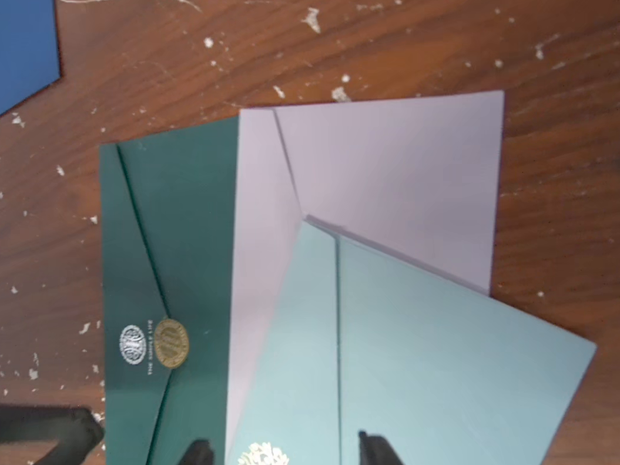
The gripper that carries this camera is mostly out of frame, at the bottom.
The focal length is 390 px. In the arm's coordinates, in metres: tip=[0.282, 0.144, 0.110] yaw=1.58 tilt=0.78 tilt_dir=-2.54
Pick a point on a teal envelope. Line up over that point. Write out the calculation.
Teal envelope: pixel (394, 355)
Where the gripper would land: (368, 391)
Offset right in the picture ≈ 0.011 m
Offset up in the picture ≈ 0.015 m
Picture right, in the arm's axes = (cos(yaw), sin(yaw)) = (cos(1.58), sin(1.58)) = (-0.009, 1.000)
Picture up, in the arm's axes = (-sin(yaw), cos(yaw)) = (-1.000, -0.009)
Move = offset right · picture right + offset up · picture up = 0.011 · (-0.009, 1.000) + 0.015 · (-1.000, -0.009) = (-0.015, 0.011) m
New position = tip + move = (0.282, 0.144) + (-0.015, 0.011) = (0.267, 0.155) m
Length of the move = √((-0.015)² + 0.011²) = 0.019 m
Already lined up (within 0.02 m)? 0.019 < 0.02, so yes
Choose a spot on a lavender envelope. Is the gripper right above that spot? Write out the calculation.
Lavender envelope: pixel (386, 169)
Where the gripper would land: (368, 391)
Offset right in the picture ≈ 0.013 m
Offset up in the picture ≈ 0.088 m
Picture right, in the arm's axes = (cos(yaw), sin(yaw)) = (cos(1.58), sin(1.58)) = (-0.009, 1.000)
Picture up, in the arm's axes = (-sin(yaw), cos(yaw)) = (-1.000, -0.009)
Move = offset right · picture right + offset up · picture up = 0.013 · (-0.009, 1.000) + 0.088 · (-1.000, -0.009) = (-0.088, 0.012) m
New position = tip + move = (0.282, 0.144) + (-0.088, 0.012) = (0.194, 0.156) m
Length of the move = √((-0.088)² + 0.012²) = 0.089 m
Lined up (within 0.02 m)? 0.089 ≥ 0.02, so no
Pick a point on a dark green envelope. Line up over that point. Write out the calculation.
Dark green envelope: pixel (167, 177)
Where the gripper would land: (368, 391)
Offset right in the picture ≈ -0.116 m
Offset up in the picture ≈ 0.104 m
Picture right, in the arm's axes = (cos(yaw), sin(yaw)) = (cos(1.58), sin(1.58)) = (-0.009, 1.000)
Picture up, in the arm's axes = (-sin(yaw), cos(yaw)) = (-1.000, -0.009)
Move = offset right · picture right + offset up · picture up = -0.116 · (-0.009, 1.000) + 0.104 · (-1.000, -0.009) = (-0.103, -0.117) m
New position = tip + move = (0.282, 0.144) + (-0.103, -0.117) = (0.179, 0.027) m
Length of the move = √((-0.103)² + (-0.117)²) = 0.156 m
Already lined up (within 0.02 m)? 0.156 ≥ 0.02, so no
